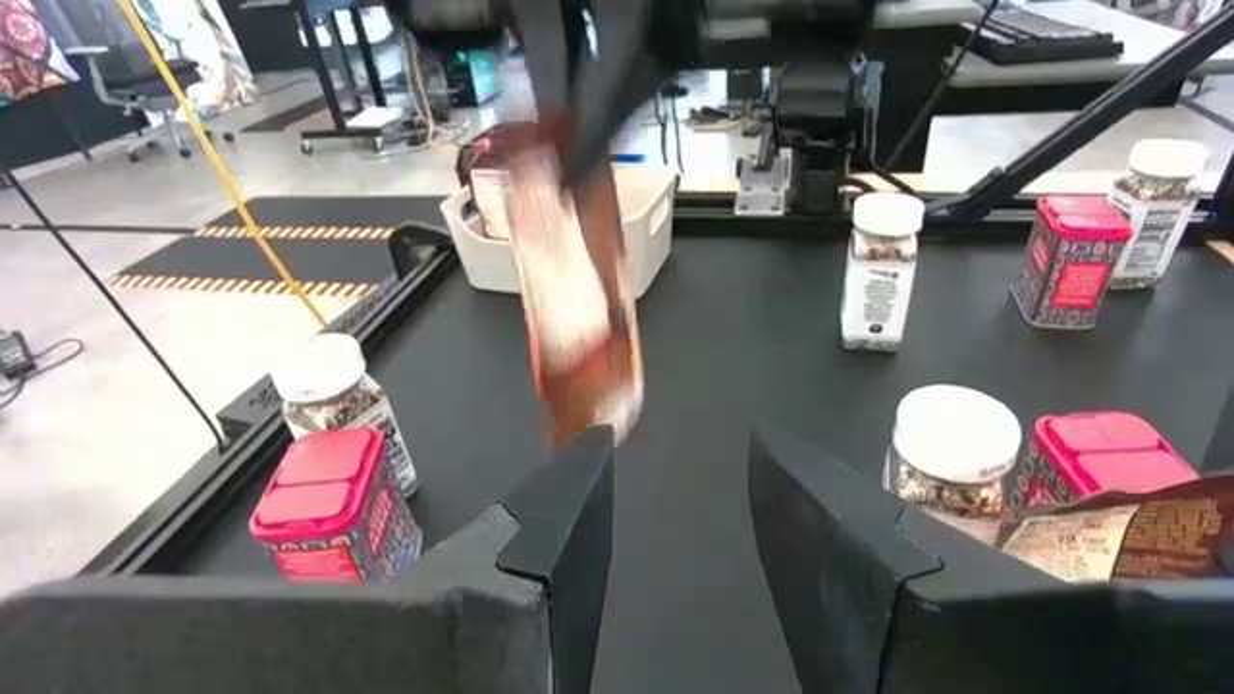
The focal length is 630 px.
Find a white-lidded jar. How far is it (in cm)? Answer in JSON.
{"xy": [889, 213], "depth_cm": 42.1}
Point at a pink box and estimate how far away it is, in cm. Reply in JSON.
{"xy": [332, 521], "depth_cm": 26.7}
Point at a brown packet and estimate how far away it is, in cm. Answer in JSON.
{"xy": [1115, 536], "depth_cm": 21.6}
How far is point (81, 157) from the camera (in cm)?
462.0
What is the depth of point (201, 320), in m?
2.43
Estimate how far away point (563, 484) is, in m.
0.08
